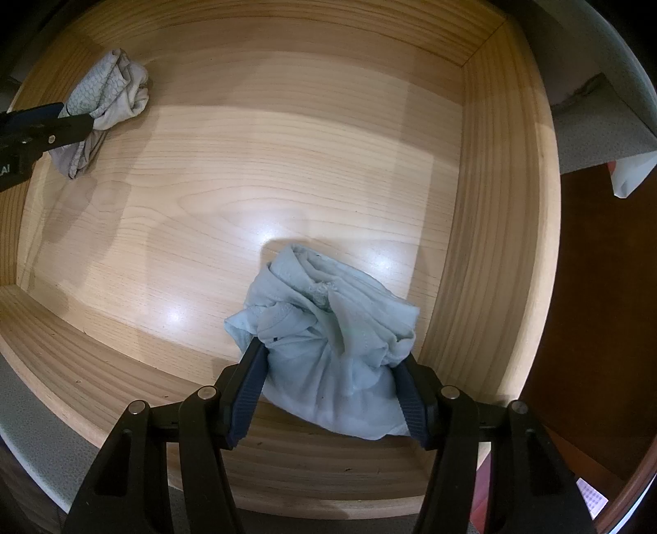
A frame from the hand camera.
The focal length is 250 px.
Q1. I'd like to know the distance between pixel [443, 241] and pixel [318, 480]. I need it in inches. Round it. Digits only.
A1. 5

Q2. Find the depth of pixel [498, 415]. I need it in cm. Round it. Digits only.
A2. 6

